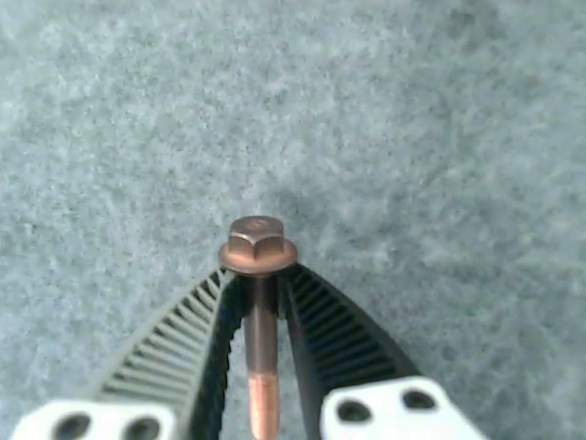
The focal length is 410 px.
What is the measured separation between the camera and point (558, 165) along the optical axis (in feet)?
0.504

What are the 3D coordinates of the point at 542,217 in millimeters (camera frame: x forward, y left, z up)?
(153, -92, 2)

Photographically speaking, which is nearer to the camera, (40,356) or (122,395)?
(122,395)

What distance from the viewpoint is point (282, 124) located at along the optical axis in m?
0.167

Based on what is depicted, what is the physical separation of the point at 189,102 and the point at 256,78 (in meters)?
0.030

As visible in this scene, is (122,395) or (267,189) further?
(267,189)

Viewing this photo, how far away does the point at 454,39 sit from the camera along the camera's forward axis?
162 mm

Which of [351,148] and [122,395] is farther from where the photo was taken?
[351,148]

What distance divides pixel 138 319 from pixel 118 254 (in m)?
0.028

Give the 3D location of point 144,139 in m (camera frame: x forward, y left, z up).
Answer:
(0.172, 0.062, 0.035)

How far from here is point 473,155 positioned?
0.158 metres

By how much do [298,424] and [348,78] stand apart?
0.136 meters

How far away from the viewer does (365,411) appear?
0.074 m

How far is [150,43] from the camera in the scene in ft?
0.576

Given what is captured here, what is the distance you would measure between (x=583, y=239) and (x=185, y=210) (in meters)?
0.151

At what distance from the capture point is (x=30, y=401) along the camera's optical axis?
168 millimetres

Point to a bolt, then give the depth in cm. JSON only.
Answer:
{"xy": [261, 248], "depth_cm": 11.5}

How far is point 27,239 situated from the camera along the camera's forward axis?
0.172m
